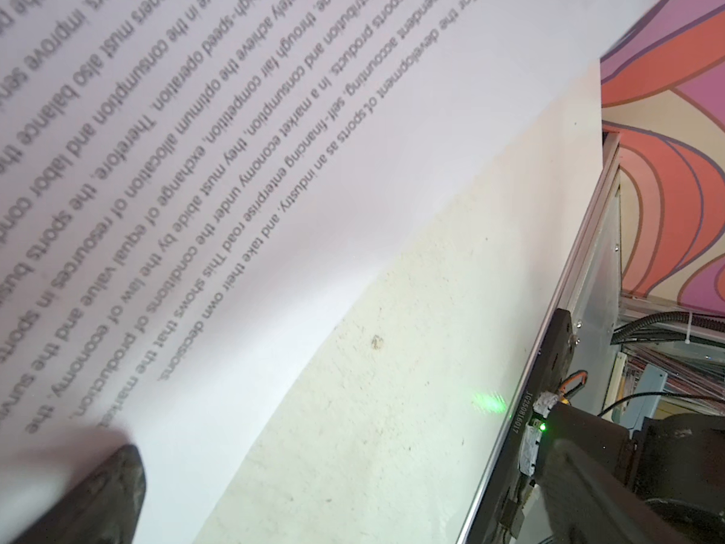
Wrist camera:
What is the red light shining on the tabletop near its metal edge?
The light there is green, not red.

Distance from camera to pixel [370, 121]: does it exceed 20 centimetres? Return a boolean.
False

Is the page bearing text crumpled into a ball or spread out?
It is spread out.

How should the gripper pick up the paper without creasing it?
Grip an edge lightly and lift slowly.

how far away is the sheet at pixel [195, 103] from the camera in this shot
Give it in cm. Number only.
9.0

